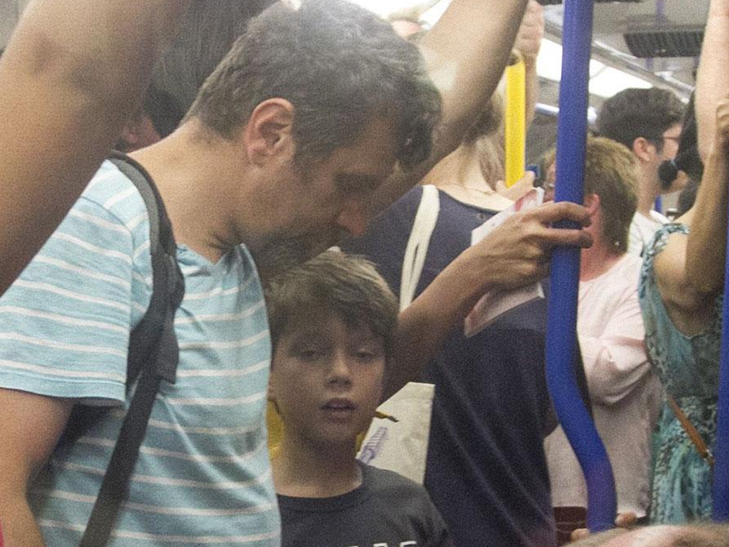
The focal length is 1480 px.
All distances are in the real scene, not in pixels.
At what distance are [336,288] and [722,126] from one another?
704 millimetres

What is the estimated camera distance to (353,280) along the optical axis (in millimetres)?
1496

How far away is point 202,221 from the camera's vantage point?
1184 millimetres

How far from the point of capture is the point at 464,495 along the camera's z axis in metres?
1.71

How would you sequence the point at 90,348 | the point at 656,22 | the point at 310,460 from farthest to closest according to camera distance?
the point at 656,22 > the point at 310,460 > the point at 90,348

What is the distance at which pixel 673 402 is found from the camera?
6.69 ft

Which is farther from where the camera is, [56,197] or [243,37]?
[243,37]

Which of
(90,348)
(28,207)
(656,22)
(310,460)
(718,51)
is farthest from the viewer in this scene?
(656,22)

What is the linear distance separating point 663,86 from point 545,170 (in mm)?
758

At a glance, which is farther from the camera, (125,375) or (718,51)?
(718,51)

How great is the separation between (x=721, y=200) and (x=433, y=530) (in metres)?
0.63

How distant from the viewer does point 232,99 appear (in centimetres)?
118

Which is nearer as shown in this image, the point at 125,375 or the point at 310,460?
the point at 125,375

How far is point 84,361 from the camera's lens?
1082 mm

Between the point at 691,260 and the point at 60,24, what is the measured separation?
1.31m

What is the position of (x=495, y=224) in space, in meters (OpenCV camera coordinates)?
(0.15, -0.05, 1.66)

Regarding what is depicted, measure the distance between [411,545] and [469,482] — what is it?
14 centimetres

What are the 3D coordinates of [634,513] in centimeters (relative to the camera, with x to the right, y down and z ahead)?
(35, 31, 194)

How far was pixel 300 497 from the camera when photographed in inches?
59.1

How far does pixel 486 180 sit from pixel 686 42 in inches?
37.6

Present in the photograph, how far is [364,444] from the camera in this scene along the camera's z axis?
156cm

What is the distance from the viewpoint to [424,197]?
1661 millimetres

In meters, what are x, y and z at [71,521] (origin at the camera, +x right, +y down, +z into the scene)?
(-0.22, 0.19, 1.11)
